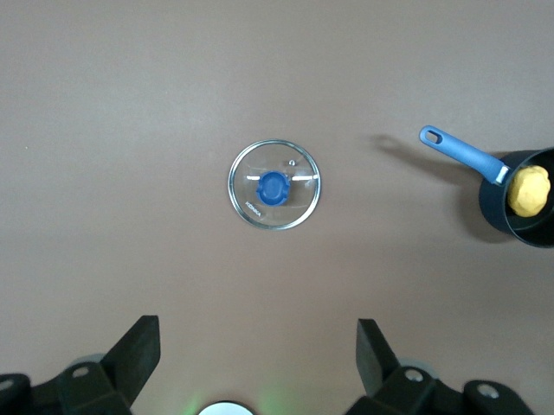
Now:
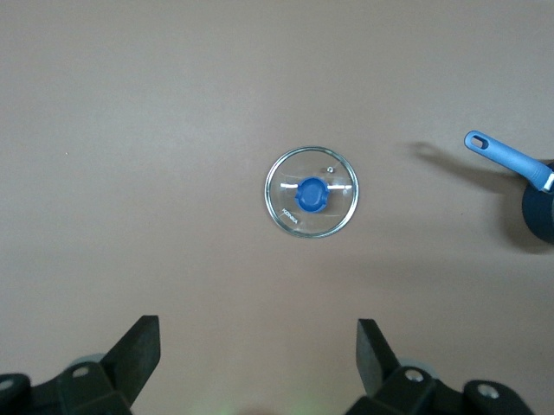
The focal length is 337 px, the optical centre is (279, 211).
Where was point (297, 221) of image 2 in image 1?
[260, 214]
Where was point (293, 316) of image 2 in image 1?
[260, 305]
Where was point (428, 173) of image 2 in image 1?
[388, 165]
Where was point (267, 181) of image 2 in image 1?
[231, 174]
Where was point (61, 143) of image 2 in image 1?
[21, 136]
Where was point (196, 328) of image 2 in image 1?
[165, 319]
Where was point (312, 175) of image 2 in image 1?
[273, 168]
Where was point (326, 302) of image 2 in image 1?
[291, 291]
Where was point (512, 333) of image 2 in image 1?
[468, 317]
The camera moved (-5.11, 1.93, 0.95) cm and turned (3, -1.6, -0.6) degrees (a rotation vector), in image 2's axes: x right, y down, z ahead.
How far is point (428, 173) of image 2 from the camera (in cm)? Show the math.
Match in image 1: (388, 165)
Lens distortion: small
With the camera's turn undone = (388, 165) rotated by (-3, 1.6, 0.6) degrees = (398, 184)
Parallax in x = 398 − 428 = -30 px
Pixels from centre = 398 − 279 = 119 px
Depth = (focal length × move right − pixels from centre × move ahead) / parallax = (337 × (-5.11) − 119 × 0.95) / (-30) = (-1722.07 − 113.05) / (-30) = -1835.12 / (-30) = 61.2 cm
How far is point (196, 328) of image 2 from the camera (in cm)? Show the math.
Match in image 1: (165, 319)
Lens distortion: small
With the camera's turn undone = (165, 319) rotated by (-3, 1.6, 0.6) degrees = (172, 337)
Parallax in x = 172 − 196 = -24 px
Pixels from centre = 172 − 279 = -107 px
Depth = (focal length × move right − pixels from centre × move ahead) / parallax = (337 × (-5.11) − (-107) × 0.95) / (-24) = (-1722.07 − (-101.65)) / (-24) = -1620.42 / (-24) = 67.5 cm
